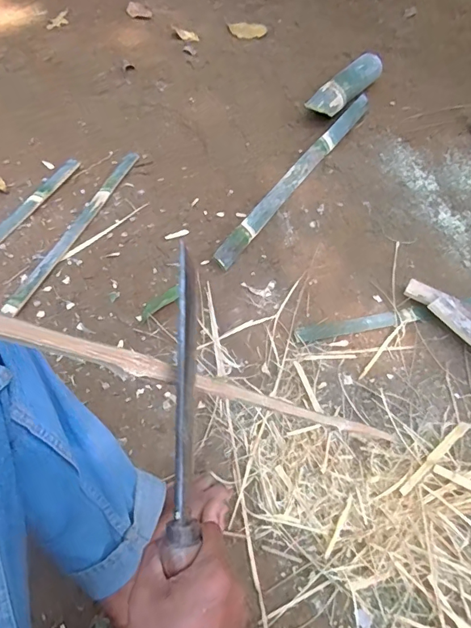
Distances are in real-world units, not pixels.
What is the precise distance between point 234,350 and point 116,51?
1.129 m

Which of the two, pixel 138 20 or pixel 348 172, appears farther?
pixel 138 20

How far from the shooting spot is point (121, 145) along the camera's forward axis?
1.156 metres

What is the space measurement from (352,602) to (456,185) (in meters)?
0.898

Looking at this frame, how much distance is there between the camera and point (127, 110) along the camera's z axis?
1246 mm

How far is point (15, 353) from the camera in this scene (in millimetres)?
402

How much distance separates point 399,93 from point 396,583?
1203 mm

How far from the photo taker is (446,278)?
89.5 cm

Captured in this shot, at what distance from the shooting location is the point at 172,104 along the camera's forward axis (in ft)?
4.089

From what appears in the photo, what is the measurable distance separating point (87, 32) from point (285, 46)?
66.8cm

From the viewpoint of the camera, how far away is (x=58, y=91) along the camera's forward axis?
127.1 centimetres

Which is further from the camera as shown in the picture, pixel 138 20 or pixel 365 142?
pixel 138 20

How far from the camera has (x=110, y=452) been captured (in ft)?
1.705

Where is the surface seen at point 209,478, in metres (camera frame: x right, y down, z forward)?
(-0.038, 0.246, 0.654)

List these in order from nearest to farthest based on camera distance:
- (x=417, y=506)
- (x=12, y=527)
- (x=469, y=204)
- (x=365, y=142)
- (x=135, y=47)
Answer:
(x=12, y=527)
(x=417, y=506)
(x=469, y=204)
(x=365, y=142)
(x=135, y=47)

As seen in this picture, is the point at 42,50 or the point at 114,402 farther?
the point at 42,50

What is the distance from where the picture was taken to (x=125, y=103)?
49.56 inches

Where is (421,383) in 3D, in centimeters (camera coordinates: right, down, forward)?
(32.2, 12.1, 75.9)

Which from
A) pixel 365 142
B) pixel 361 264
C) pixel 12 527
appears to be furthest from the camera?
pixel 365 142

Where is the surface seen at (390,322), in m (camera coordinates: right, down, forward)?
(0.288, 0.016, 0.817)

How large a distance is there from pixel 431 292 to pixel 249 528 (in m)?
0.527

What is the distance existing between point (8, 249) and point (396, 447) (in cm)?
86.3

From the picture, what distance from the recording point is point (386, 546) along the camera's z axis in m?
0.610
